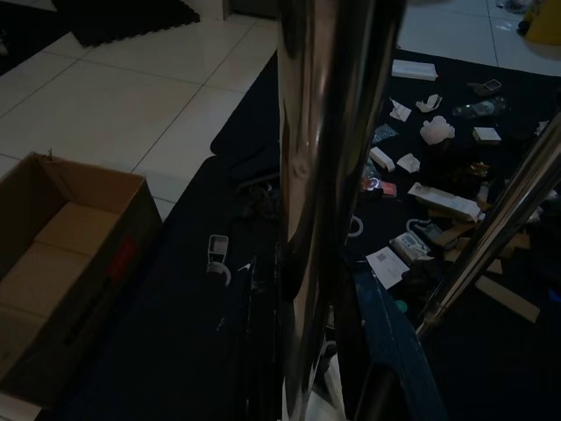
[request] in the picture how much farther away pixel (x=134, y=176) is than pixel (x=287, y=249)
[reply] 680mm, approximately.
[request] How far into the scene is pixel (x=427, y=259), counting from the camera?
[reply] Maybe 849mm.
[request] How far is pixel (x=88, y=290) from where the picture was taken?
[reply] Roughly 650mm.
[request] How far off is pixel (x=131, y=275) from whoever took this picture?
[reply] I'd say 793mm.
